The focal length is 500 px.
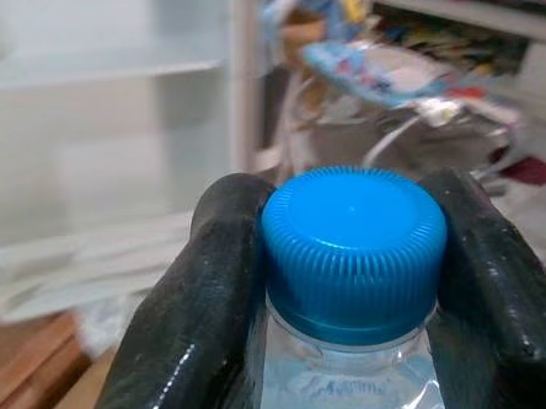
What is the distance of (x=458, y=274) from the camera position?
69 millimetres

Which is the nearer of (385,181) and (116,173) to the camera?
(385,181)

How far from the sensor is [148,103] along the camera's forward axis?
0.684 metres

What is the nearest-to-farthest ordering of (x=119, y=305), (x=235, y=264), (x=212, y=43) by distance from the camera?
(x=235, y=264) → (x=212, y=43) → (x=119, y=305)

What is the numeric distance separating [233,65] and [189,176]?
0.229 m

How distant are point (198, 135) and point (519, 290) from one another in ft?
2.274

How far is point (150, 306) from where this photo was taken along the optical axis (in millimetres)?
65

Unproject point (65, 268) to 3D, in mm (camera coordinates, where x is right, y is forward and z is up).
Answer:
(-290, 728, -88)

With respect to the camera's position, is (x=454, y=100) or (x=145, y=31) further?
(x=454, y=100)

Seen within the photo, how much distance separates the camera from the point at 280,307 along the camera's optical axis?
0.249 ft

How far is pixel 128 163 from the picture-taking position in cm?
73.4

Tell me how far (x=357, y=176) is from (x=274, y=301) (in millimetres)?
26

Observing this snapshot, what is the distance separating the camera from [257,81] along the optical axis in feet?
2.258

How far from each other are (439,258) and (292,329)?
25 millimetres

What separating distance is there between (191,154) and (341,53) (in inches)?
32.95

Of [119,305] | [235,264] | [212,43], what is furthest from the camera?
[119,305]

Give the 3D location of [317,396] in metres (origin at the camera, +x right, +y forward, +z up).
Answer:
(0.010, 0.110, -0.041)

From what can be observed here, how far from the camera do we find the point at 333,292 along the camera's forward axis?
0.070m

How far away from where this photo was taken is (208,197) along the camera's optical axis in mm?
100

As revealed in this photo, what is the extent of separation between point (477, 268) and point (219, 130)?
64.0 centimetres

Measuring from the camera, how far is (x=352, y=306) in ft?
0.235

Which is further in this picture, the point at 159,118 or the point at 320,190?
the point at 159,118

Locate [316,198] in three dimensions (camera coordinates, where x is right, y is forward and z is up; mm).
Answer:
(7, 78, 1)
